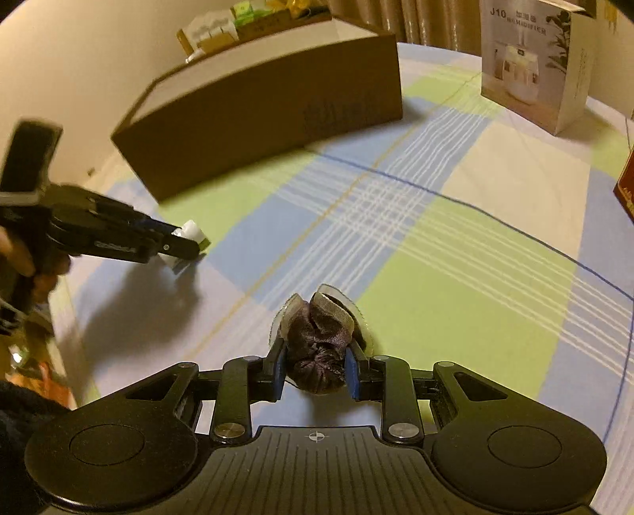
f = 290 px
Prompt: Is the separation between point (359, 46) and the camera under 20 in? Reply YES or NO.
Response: YES

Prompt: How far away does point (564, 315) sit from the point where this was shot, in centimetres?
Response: around 16.2 cm

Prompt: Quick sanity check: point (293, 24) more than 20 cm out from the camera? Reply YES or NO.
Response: YES

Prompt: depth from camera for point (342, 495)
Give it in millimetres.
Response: around 39 mm

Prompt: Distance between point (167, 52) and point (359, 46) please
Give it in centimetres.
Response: around 170.0 cm

